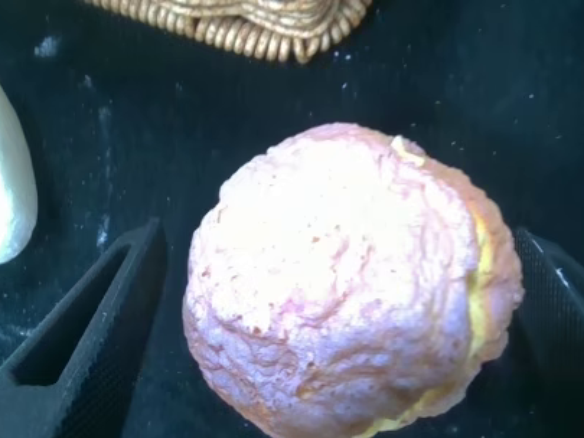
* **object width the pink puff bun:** 65 mm
